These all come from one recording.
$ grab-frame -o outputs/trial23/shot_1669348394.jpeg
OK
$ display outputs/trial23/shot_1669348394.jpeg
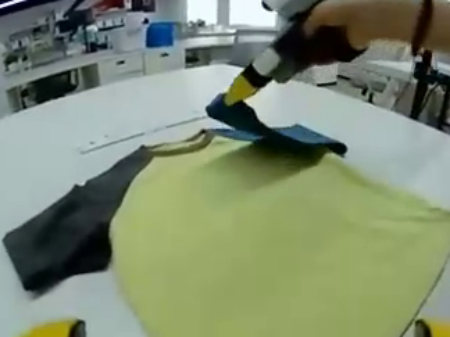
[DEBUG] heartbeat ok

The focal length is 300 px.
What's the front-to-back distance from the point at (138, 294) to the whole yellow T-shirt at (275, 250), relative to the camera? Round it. 5 cm
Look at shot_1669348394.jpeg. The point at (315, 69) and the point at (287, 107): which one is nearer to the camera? the point at (287, 107)
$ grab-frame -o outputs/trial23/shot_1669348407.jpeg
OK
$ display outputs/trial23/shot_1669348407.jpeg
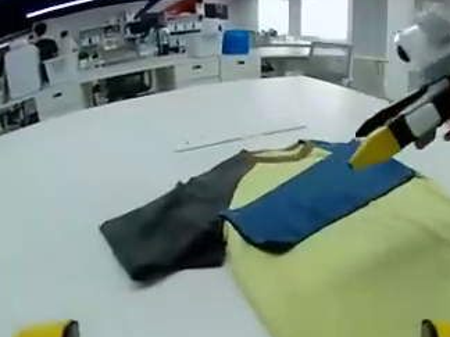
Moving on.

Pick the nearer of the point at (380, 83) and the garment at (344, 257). the garment at (344, 257)
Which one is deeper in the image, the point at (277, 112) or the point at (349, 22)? the point at (349, 22)
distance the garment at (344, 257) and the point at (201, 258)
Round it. 15 cm
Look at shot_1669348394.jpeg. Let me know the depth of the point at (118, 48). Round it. 240 cm
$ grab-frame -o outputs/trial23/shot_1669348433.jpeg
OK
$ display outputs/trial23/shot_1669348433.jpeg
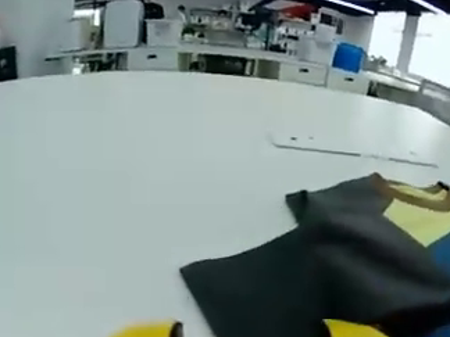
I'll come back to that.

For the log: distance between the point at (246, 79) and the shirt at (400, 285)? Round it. 81 cm
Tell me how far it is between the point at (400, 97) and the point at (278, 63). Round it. 162 cm
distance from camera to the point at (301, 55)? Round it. 241 cm
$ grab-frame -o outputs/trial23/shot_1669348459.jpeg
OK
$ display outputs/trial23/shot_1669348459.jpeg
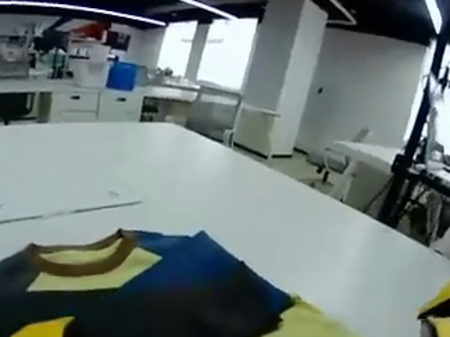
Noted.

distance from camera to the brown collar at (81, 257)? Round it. 28 cm
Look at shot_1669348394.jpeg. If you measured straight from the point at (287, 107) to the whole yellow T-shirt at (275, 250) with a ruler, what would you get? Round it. 49 cm
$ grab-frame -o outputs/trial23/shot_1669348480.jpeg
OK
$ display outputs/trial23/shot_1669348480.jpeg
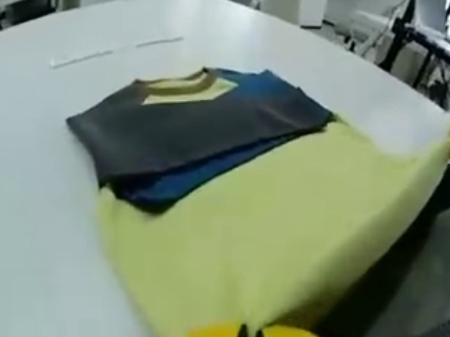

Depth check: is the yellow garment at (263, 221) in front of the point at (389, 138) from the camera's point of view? yes
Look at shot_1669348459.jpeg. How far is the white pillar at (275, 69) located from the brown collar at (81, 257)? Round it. 450 cm
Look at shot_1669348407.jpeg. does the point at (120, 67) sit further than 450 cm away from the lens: no
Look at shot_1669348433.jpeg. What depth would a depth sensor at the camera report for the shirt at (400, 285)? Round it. 15 cm
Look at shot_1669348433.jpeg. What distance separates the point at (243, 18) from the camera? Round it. 573 cm
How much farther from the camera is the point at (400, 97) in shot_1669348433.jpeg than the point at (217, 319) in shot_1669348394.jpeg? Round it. 260 cm
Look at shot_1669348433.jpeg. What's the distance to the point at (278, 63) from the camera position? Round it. 226 cm
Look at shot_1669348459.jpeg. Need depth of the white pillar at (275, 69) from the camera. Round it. 437 cm
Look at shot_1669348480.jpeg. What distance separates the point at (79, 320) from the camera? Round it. 17 cm
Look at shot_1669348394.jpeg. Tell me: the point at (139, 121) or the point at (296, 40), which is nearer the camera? the point at (296, 40)
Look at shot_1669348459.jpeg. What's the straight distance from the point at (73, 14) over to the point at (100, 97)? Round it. 569 cm
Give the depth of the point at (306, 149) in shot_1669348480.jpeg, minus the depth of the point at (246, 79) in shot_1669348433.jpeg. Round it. -56 cm
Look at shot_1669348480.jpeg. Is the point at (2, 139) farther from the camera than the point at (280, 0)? no
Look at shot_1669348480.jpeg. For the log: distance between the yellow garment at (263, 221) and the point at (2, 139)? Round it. 35 cm
